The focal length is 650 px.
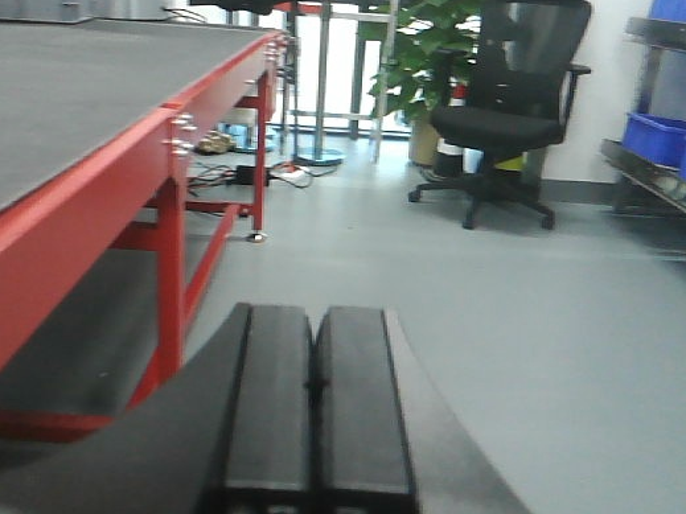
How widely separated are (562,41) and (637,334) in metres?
1.435

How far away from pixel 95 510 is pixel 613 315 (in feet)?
7.527

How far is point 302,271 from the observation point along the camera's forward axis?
7.550 feet

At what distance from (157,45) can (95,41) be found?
0.580ft

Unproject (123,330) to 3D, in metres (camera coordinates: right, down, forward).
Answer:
(-0.617, 0.209, 1.813)

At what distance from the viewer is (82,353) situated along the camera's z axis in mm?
1684

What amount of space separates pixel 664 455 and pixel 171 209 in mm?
1234

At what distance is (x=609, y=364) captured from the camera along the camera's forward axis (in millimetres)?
1886

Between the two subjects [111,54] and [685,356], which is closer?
[111,54]

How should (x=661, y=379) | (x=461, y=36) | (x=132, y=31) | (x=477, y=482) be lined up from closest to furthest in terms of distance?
(x=477, y=482) < (x=661, y=379) < (x=132, y=31) < (x=461, y=36)

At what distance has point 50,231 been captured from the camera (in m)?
0.567

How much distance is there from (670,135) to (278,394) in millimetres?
2828

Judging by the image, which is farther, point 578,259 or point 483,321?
point 578,259

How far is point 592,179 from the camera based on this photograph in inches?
125.24

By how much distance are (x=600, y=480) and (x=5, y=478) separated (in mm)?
1554

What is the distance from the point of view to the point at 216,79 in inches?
50.29

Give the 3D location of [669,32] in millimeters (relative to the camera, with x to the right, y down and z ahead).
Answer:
(1259, -871, 2552)

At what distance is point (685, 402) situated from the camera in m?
1.747

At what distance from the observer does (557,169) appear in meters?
3.182

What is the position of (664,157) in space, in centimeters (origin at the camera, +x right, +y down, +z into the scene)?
(124.6, -39.0, 260.5)

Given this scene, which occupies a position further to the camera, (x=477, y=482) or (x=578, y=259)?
(x=578, y=259)

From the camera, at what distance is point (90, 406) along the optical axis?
4.882 ft

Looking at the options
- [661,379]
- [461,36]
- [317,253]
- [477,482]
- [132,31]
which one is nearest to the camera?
[477,482]
